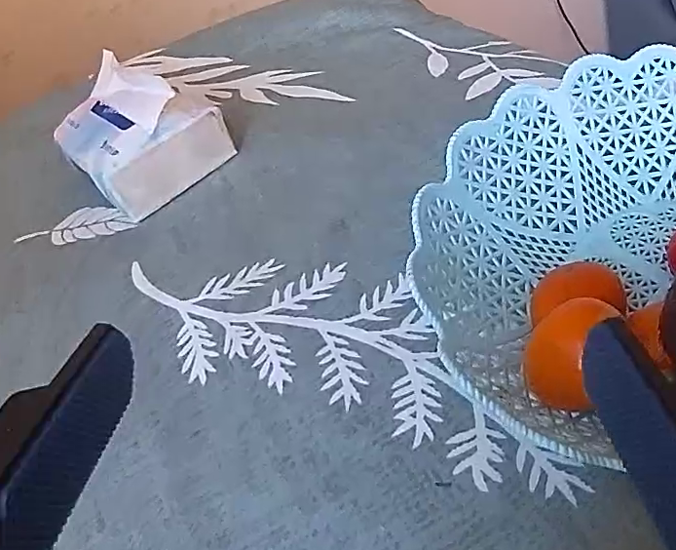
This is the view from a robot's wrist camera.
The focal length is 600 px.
Find the depth of the point at <321, 104>. No need to be exact.
about 44 centimetres
How far is the point at <633, 294> from me, looking through this camera? No need to be exact.
about 24 centimetres
Camera-to-point at <510, 332> range? No need to be exact.
about 24 centimetres
In terms of distance to the camera, which is greater: the point at <457, 104> or the point at <240, 311>?
the point at <457, 104>
checking depth order, the point at <672, 93> or the point at <107, 418> nearer the camera?
the point at <107, 418>
